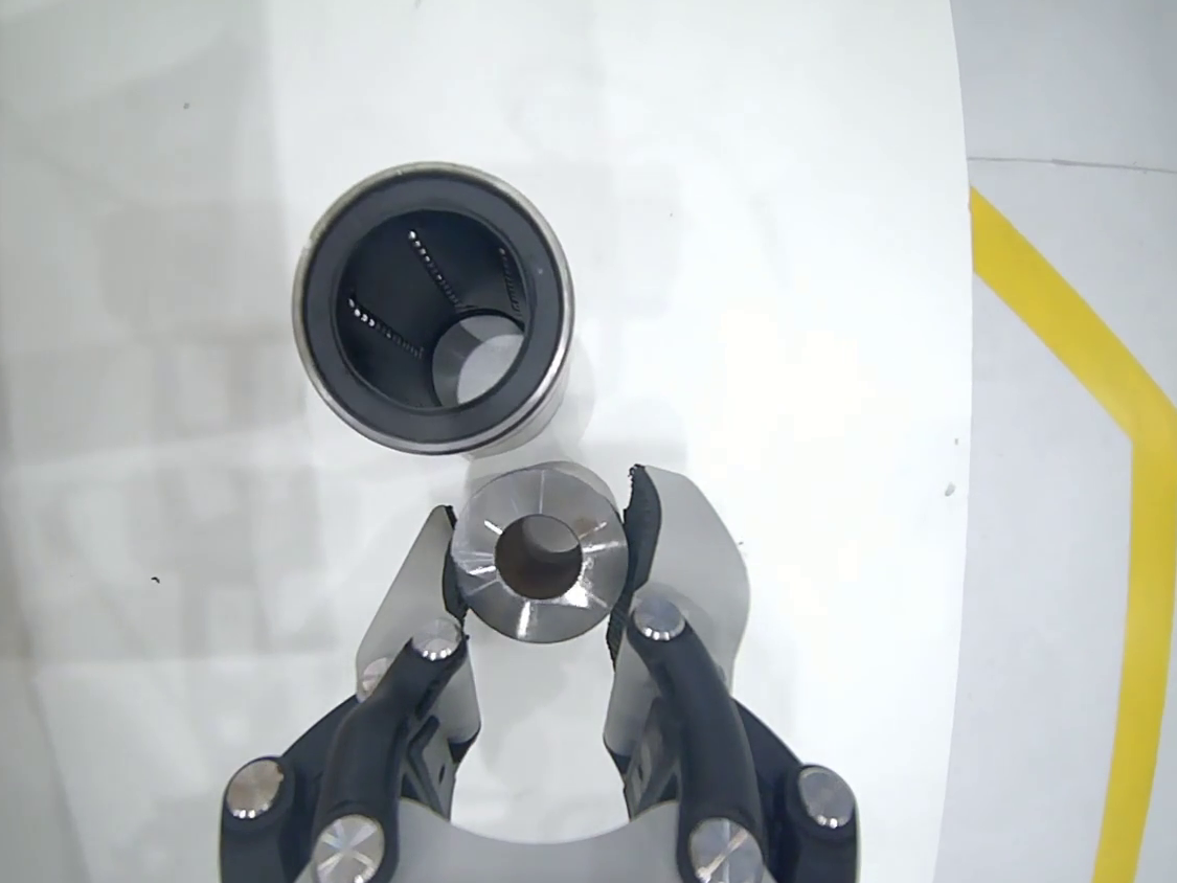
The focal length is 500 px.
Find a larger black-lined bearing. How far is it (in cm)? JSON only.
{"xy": [435, 308], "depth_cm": 13.6}
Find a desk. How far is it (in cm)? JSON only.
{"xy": [794, 291], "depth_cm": 15.0}
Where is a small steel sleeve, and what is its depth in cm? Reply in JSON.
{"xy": [584, 572], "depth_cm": 10.3}
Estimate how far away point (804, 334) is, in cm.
15.1
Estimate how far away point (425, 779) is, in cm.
7.8
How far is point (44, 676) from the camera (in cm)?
17.4
